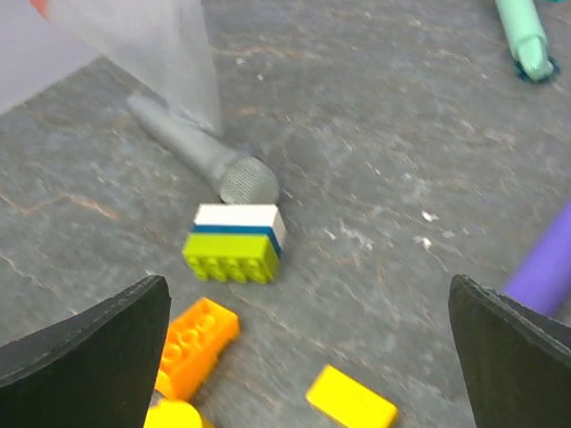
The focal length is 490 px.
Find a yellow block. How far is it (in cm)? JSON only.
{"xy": [351, 405], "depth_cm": 29.1}
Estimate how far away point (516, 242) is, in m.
0.352
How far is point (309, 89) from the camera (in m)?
0.510
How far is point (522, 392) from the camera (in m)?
0.097
